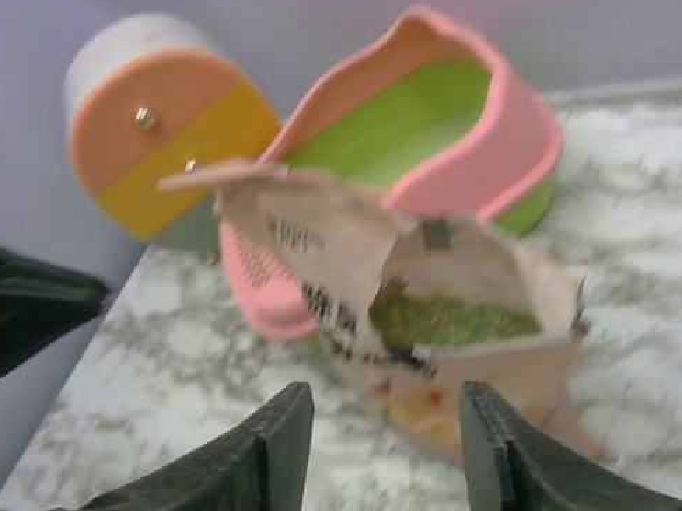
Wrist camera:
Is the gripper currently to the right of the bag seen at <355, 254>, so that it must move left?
yep
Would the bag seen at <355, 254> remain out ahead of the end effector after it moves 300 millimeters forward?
nope
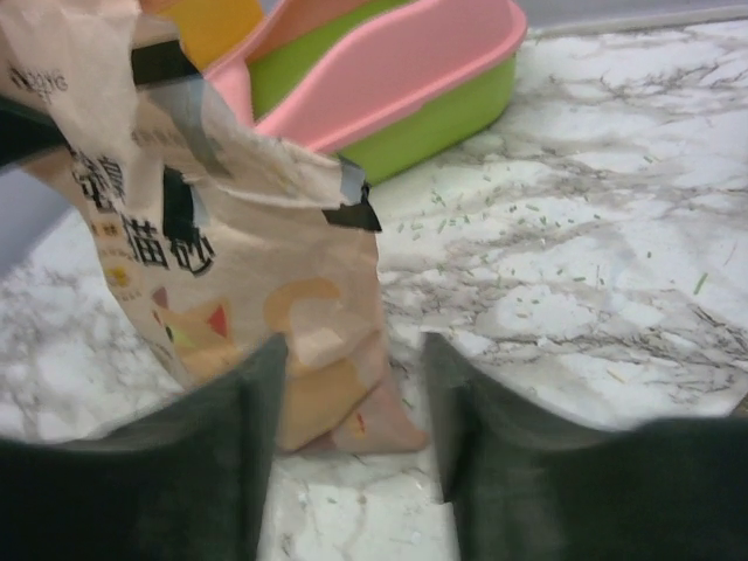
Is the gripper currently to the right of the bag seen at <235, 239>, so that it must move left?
yep
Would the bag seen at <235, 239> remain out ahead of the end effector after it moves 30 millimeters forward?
yep
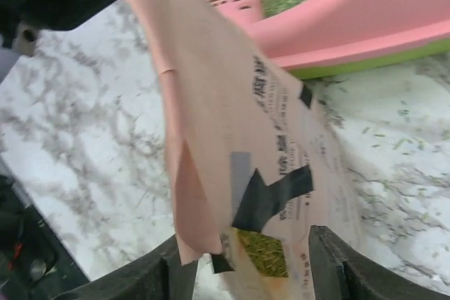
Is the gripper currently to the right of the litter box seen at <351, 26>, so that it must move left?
nope
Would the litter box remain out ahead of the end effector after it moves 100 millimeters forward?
yep
